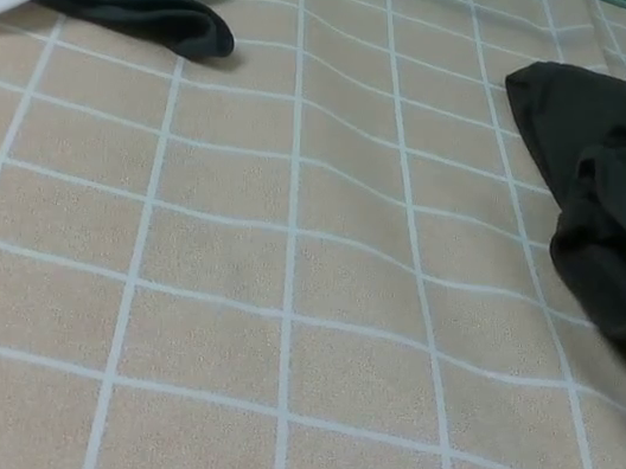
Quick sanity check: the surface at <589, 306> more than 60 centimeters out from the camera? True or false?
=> false
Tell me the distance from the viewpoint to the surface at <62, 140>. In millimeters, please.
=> Roughly 364 millimeters from the viewpoint.
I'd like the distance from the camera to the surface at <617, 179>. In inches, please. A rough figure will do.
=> It's 16 inches away.
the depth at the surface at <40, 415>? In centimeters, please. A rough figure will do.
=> It's roughly 28 centimeters from the lens.
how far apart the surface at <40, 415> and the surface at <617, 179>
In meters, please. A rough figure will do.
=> 0.23 meters or so.
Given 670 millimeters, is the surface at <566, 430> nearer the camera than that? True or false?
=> true
